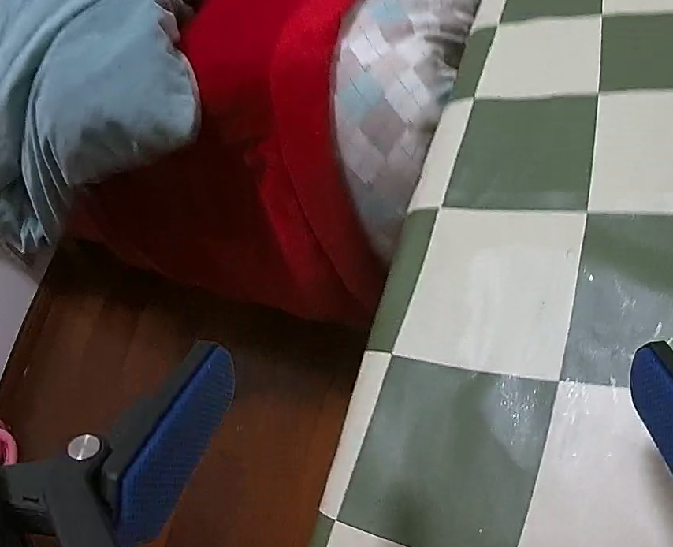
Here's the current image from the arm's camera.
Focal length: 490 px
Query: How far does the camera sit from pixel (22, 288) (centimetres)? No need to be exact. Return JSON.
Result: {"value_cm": 141}
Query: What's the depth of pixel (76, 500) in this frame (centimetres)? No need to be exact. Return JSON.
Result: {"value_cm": 6}
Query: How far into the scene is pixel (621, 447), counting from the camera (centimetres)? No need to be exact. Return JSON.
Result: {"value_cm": 14}
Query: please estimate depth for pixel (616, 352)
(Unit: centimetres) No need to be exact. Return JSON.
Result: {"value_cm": 16}
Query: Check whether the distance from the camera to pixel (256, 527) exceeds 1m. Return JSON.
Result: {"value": false}
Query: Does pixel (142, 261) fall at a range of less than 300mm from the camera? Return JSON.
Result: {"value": false}
